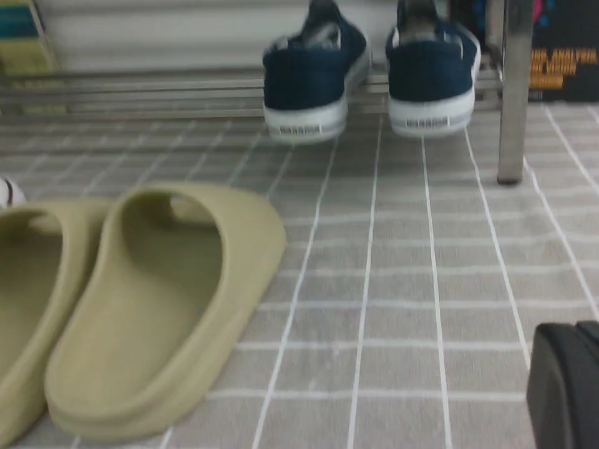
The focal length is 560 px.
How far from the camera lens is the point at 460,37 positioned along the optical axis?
44.5 cm

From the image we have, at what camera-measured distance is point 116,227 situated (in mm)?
378

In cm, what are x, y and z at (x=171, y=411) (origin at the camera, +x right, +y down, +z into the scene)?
(-6.8, 9.9, 30.5)

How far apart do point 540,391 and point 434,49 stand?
363 mm

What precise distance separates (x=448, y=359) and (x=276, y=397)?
10.3 centimetres

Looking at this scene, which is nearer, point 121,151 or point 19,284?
point 19,284

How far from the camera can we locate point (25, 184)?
642mm

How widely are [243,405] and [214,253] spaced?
0.434ft

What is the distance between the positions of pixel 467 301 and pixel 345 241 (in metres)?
0.120

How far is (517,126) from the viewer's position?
0.487 metres

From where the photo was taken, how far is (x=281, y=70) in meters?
0.455

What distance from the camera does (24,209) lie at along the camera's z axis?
371 mm

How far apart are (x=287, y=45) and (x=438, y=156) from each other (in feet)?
0.682

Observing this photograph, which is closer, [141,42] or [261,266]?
[261,266]

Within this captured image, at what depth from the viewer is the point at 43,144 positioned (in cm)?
74.5

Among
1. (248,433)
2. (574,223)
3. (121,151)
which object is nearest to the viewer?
(248,433)

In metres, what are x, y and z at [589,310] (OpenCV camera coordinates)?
(0.185, 0.055, 0.352)

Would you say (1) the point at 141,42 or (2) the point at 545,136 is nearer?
(2) the point at 545,136

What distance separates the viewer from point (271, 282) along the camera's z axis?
1.390ft

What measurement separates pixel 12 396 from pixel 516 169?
423mm

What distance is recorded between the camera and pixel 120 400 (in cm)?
31.3

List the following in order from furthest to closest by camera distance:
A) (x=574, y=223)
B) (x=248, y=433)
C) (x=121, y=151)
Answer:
(x=121, y=151)
(x=574, y=223)
(x=248, y=433)

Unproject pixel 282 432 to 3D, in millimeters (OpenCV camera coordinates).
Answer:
(-9, 110, 300)
